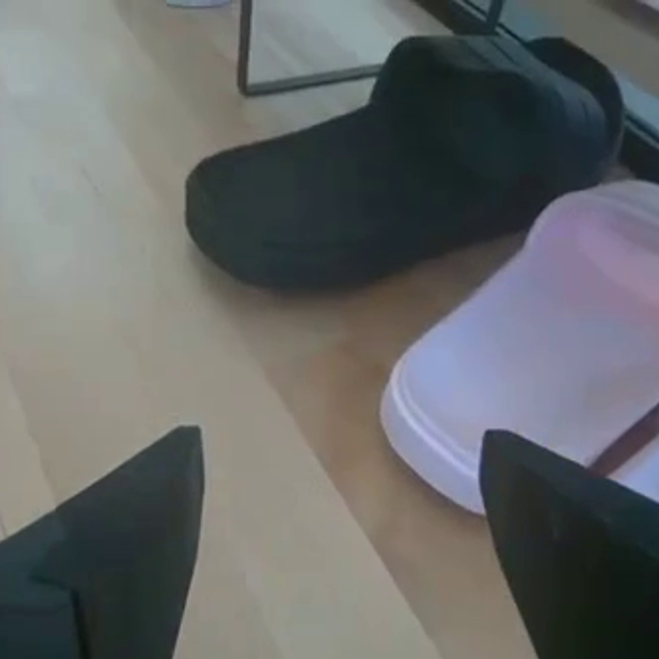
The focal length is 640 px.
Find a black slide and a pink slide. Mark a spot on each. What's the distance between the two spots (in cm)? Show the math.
Black slide: pixel (326, 205), depth ≈ 31.1 cm
Pink slide: pixel (640, 286), depth ≈ 29.9 cm
Offset in the image plane ≈ 15.3 cm
Depth offset = 31.1 - 29.9 = 1.2 cm
Total distance = sqrt(offset in the image plane^2 + depth offset^2) = sqrt(15.3^2 + 1.2^2) = 15.3 cm
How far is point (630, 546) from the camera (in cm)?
6.7
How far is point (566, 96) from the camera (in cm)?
33.0
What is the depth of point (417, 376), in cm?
24.4
